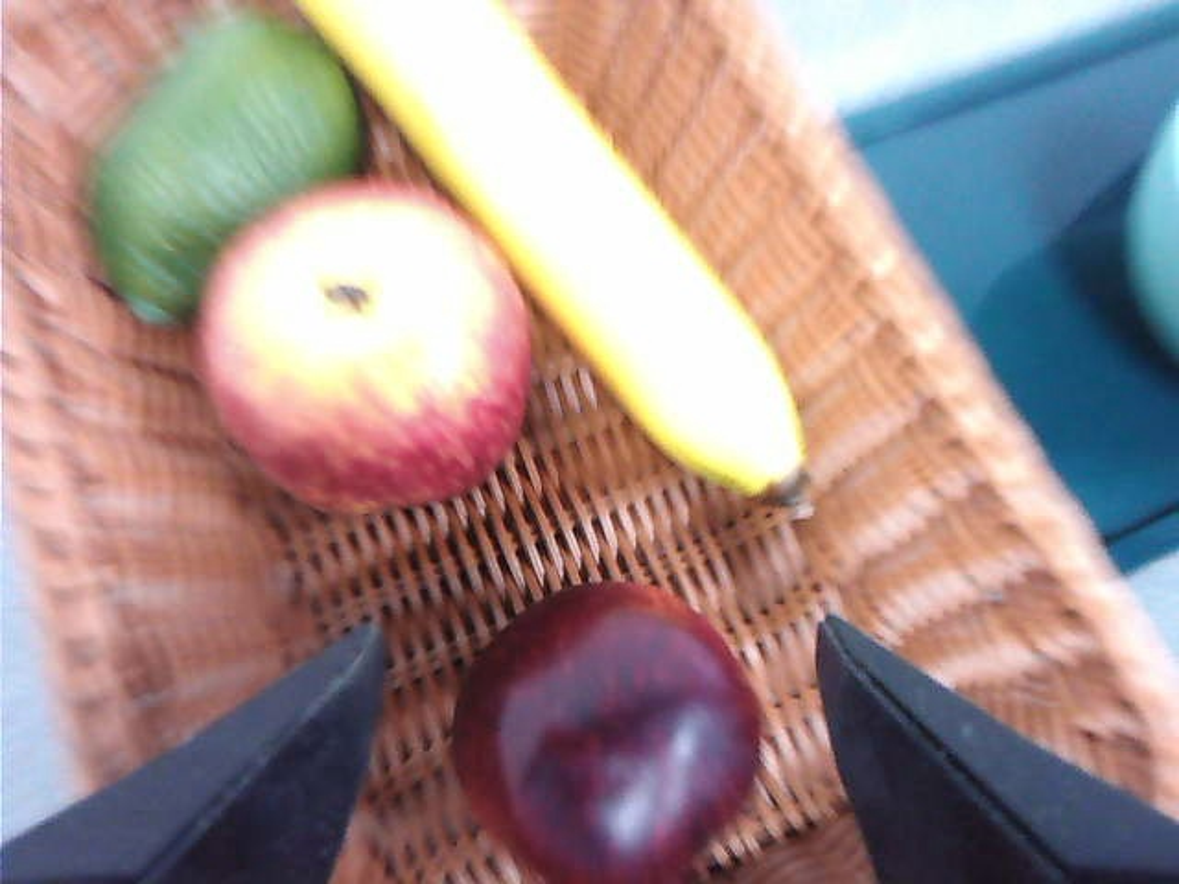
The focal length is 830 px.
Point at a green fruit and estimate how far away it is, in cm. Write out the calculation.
Location: (225, 153)
Endpoints: (96, 253), (328, 53)
Span in pixels = √((328 - 96)² + (253 - 53)²) = 306 px
Physical span ≈ 7.5 cm
Depth = focal length × physical span / span in pixels = 830 × 7.5 / 306 = 20.3 cm
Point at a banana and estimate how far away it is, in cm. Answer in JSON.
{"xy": [562, 229], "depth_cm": 20.4}
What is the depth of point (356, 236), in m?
0.174
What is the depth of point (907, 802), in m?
0.094
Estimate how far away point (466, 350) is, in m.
0.173
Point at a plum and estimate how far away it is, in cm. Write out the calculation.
Location: (608, 726)
Endpoints: (493, 643), (721, 829)
Span in pixels = √((721 - 493)² + (829 - 643)²) = 294 px
Physical span ≈ 5.6 cm
Depth = focal length × physical span / span in pixels = 830 × 5.6 / 294 = 15.8 cm
